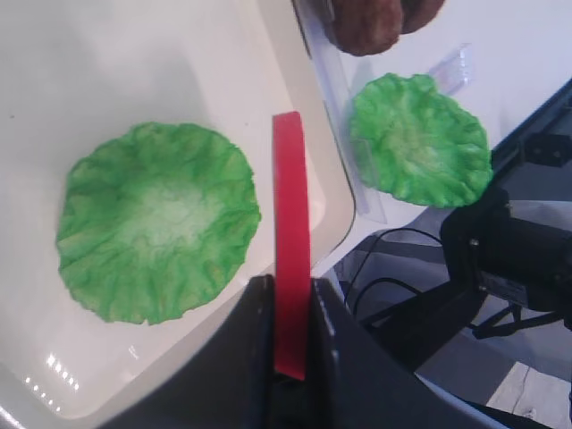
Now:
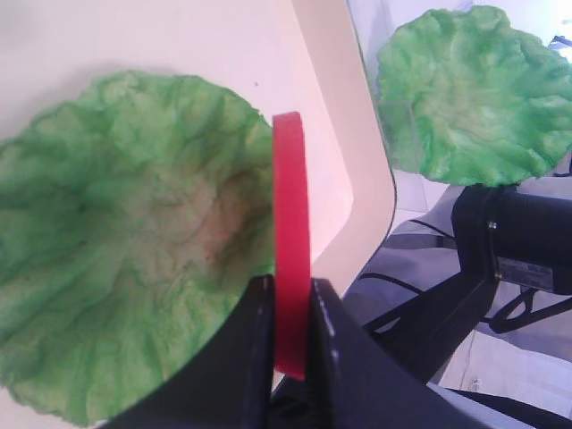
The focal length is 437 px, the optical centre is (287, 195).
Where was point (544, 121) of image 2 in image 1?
[468, 162]
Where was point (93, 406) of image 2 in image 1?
[113, 312]
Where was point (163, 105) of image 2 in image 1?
[169, 141]
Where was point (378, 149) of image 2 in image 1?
[341, 172]
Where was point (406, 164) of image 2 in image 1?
[371, 184]
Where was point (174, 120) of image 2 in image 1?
[176, 150]
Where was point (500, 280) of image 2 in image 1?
[484, 291]
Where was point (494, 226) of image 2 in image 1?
[476, 243]
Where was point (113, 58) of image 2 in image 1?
[146, 110]
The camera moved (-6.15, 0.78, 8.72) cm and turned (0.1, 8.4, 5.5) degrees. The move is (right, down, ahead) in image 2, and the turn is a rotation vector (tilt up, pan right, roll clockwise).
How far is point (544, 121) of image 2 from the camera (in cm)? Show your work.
Match in image 1: (468, 162)
Lens distortion: small
Without the rotation = (468, 162) rotated by (-0.1, -8.4, -5.5) degrees = (393, 151)
Shift in x = 393 - 544 = -151 px
Pixels from centre = 393 - 287 = 106 px
Depth = (focal length · move right - pixels from centre · move ahead) / shift = (437 · (-6.15) - 106 · 8.72) / (-151) = (-2687.55 - 924.32) / (-151) = -3611.87 / (-151) = 23.9 cm
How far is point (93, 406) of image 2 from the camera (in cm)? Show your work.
Match in image 1: (113, 312)
Lens distortion: small
Without the rotation = (113, 312) rotated by (-0.1, -8.4, -5.5) degrees = (47, 342)
Shift in y = 342 - 406 = -64 px
Pixels from centre = 342 - 195 = 147 px
Depth = (focal length · move down - pixels from centre · move ahead) / shift = (437 · 0.78 - 147 · 8.72) / (-64) = (340.86 - 1281.84) / (-64) = -940.98 / (-64) = 14.7 cm
